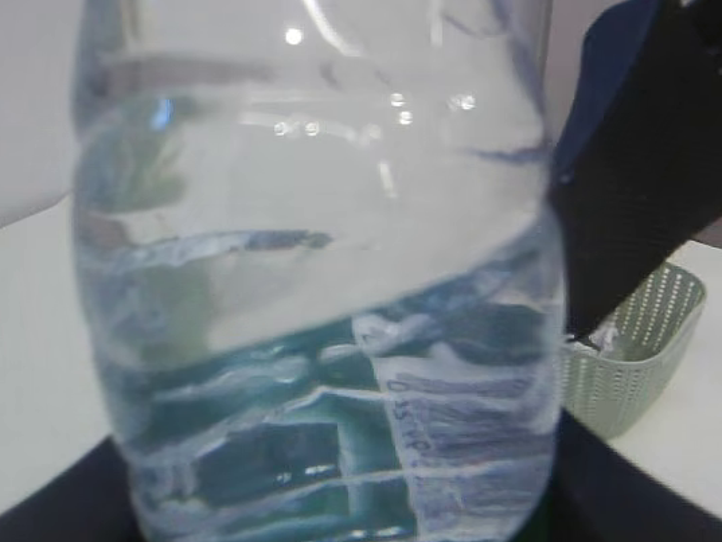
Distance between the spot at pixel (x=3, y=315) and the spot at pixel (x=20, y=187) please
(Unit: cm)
24.4 centimeters
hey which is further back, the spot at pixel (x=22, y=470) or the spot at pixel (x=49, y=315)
the spot at pixel (x=49, y=315)
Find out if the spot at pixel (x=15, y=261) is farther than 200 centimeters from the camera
no
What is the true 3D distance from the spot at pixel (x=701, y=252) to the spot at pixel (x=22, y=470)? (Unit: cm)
71.0 centimeters
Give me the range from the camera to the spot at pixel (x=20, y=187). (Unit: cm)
89.1 centimeters
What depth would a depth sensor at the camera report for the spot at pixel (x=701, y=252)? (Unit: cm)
75.4 centimeters
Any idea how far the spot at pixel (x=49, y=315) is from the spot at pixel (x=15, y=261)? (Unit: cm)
14.3 centimeters
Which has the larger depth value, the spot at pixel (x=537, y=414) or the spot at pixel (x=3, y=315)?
the spot at pixel (x=3, y=315)
